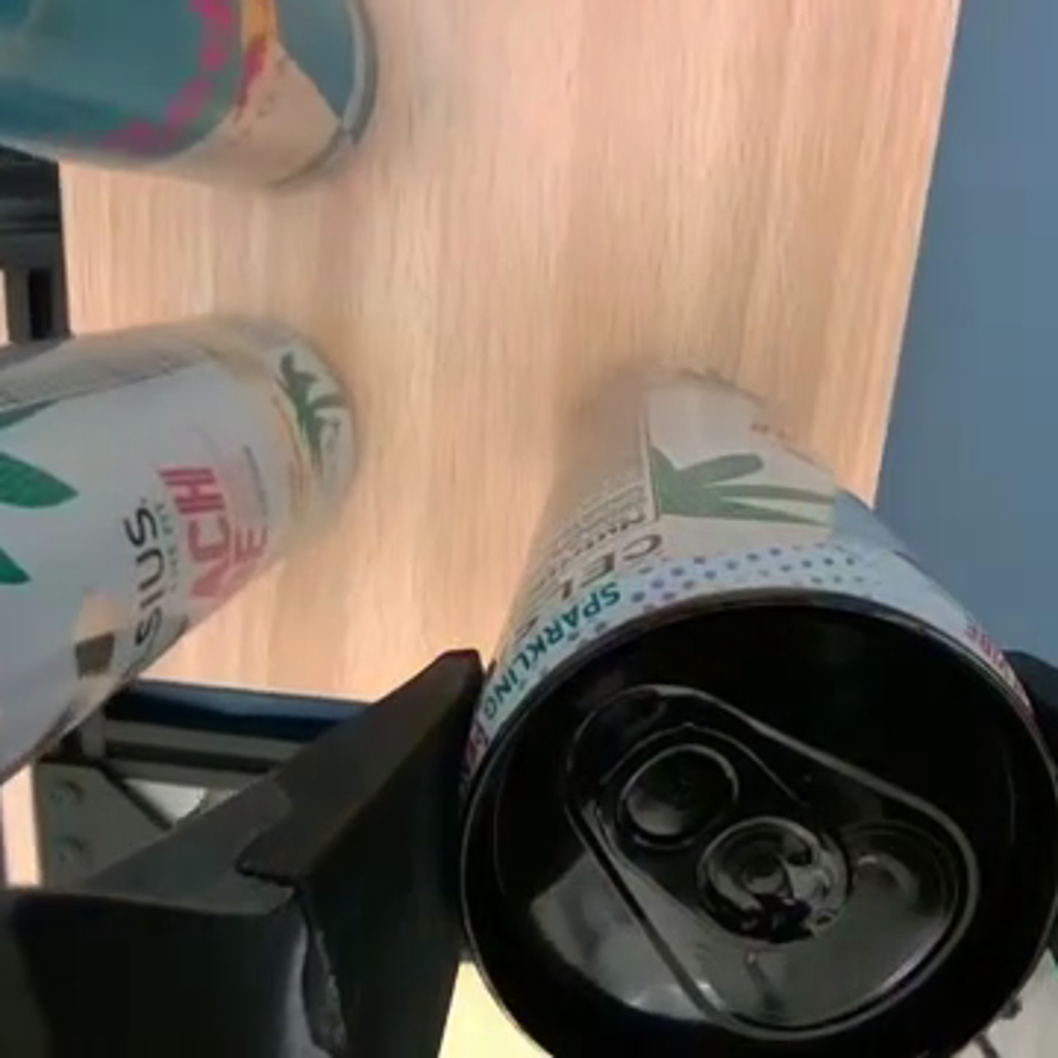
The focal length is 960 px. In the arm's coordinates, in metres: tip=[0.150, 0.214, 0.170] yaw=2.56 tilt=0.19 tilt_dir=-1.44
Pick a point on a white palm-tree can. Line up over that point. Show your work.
White palm-tree can: pixel (753, 768)
Going straight down, the gripper lands at: (743, 705)
Error right in the picture: about 0.002 m
Error up in the picture: about 0.004 m
Picture right, in the arm's axes = (cos(yaw), sin(yaw)) = (cos(2.56), sin(2.56)) = (-0.836, 0.549)
Picture up, in the arm's axes = (-sin(yaw), cos(yaw)) = (-0.549, -0.836)
Move = error right * picture right + error up * picture up = 0.002 * (-0.836, 0.549) + 0.004 * (-0.549, -0.836) = (-0.004, -0.002) m
New position = tip + move = (0.150, 0.214) + (-0.004, -0.002) = (0.146, 0.212) m
Distance to move = sqrt((-0.004)^2 + (-0.002)^2) = 0.004 m
Lined up to begin with (within 0.02 m)? 0.004 < 0.02, so yes
